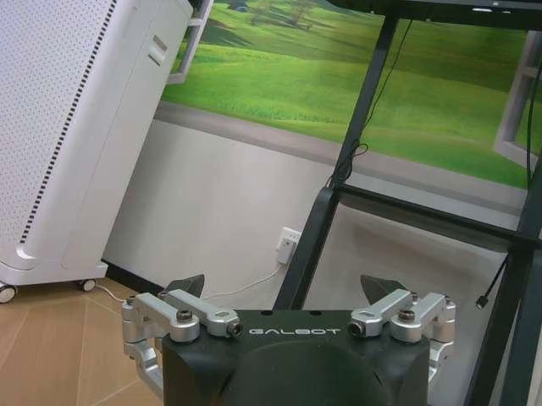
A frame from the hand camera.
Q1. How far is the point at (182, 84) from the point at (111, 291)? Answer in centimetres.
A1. 86.5 cm.

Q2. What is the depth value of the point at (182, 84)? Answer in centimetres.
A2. 137.3 cm.

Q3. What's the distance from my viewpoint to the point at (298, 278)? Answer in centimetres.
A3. 86.0 cm.

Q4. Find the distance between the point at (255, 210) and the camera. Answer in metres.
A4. 1.212 m.

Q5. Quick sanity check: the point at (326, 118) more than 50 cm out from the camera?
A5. Yes.

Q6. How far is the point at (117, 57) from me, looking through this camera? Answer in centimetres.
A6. 92.3 cm.

